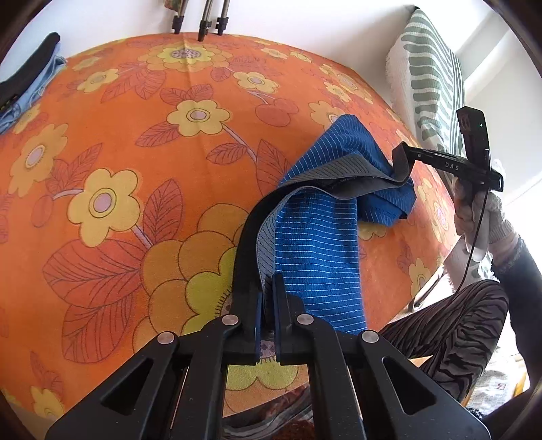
Question: What distance separates the waistband at [338, 171] from the camera? I need it in millimetres.
Answer: 159 millimetres

Question: What distance separates the point at [127, 353] from the camera? I need it in millimetres.
Answer: 93 millimetres

Question: What distance separates the point at [267, 70] from the camera? I need it in millimetres.
Answer: 292 millimetres

